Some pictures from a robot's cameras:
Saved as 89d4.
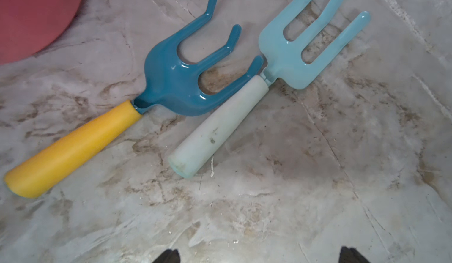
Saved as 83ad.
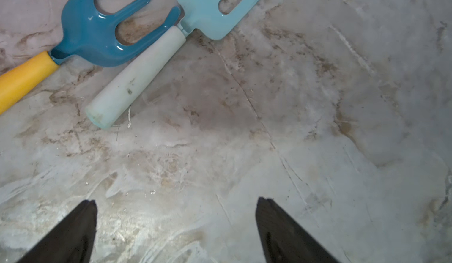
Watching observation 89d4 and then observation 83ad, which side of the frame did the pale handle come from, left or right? Right.
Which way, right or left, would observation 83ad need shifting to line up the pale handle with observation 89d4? Right.
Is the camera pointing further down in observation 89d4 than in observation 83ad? No.
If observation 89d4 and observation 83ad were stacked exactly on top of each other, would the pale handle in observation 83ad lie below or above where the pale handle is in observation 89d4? Above.
